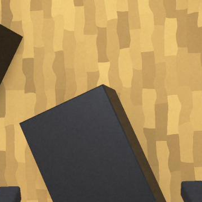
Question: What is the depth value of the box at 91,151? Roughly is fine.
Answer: 183 millimeters or so.

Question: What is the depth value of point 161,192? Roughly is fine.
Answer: 265 millimeters or so.

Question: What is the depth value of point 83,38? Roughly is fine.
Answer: 277 millimeters or so.

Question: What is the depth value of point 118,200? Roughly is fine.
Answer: 181 millimeters or so.

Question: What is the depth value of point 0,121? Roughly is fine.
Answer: 286 millimeters or so.

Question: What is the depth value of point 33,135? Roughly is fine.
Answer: 188 millimeters or so.

